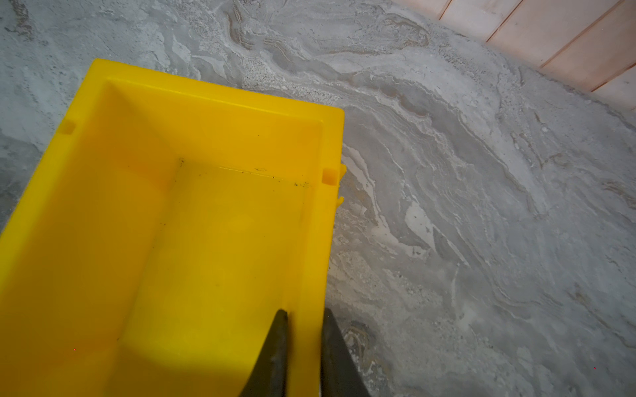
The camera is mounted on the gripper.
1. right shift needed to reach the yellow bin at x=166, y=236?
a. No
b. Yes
a.
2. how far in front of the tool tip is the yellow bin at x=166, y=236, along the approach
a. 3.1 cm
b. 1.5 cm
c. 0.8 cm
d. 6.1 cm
d.
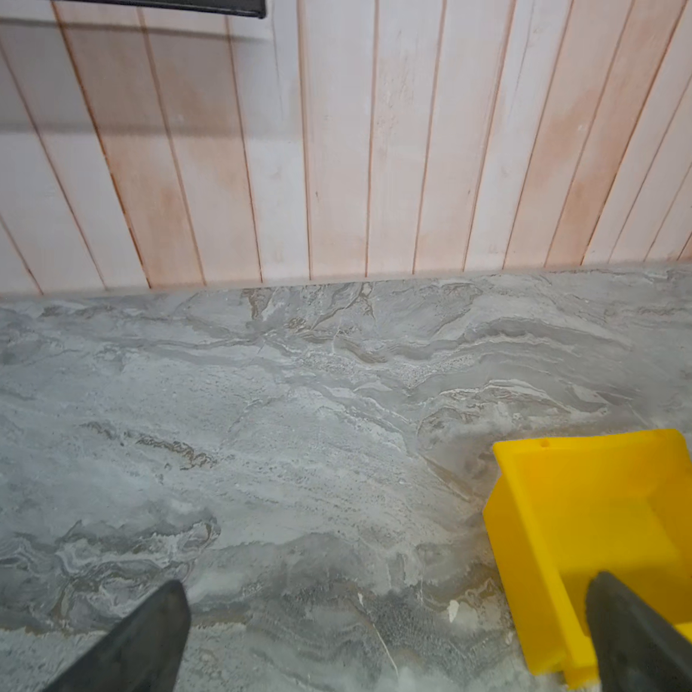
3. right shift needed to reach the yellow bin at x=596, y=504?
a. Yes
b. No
a.
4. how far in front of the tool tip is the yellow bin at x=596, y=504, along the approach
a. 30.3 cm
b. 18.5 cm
b.
